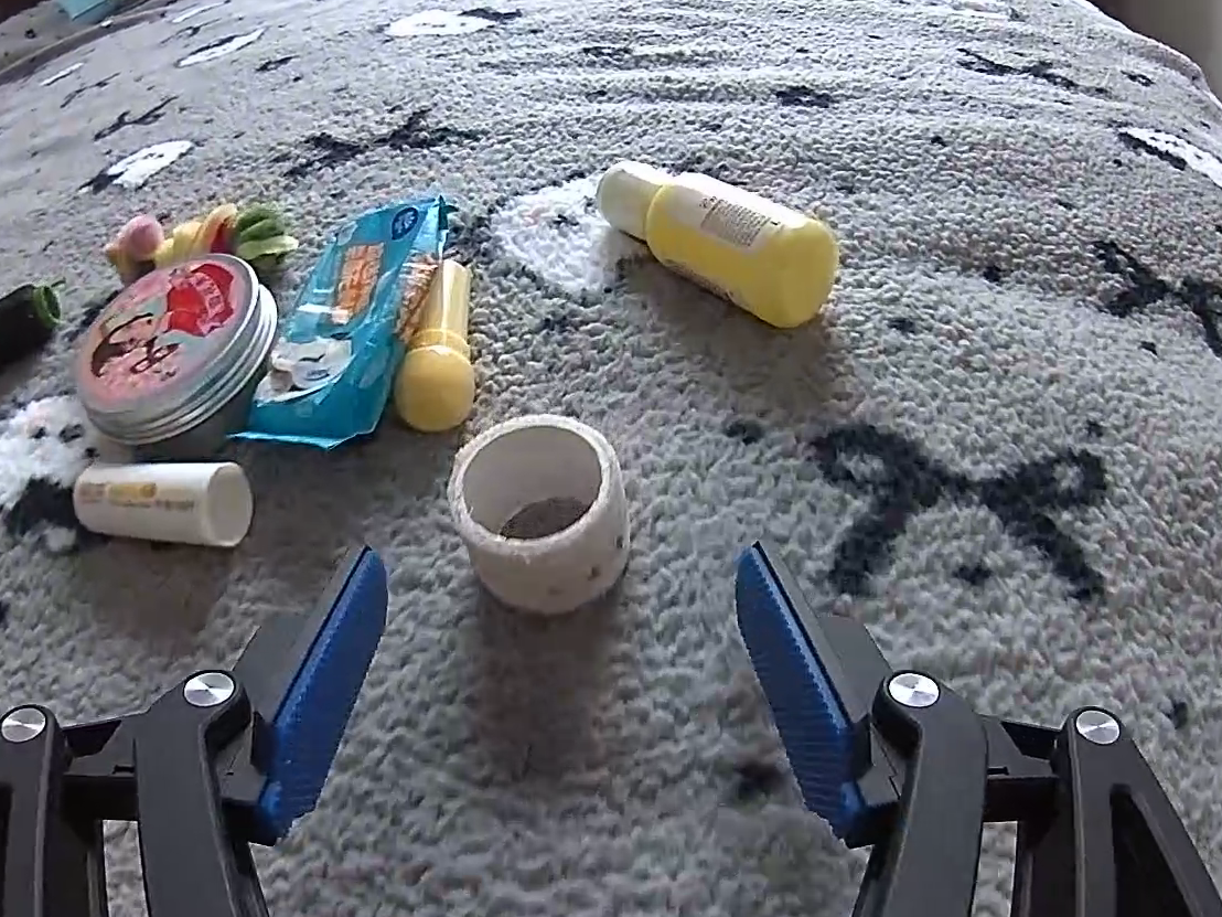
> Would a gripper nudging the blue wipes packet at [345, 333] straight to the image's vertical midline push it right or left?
right
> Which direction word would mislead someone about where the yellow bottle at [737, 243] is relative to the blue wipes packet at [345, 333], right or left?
left
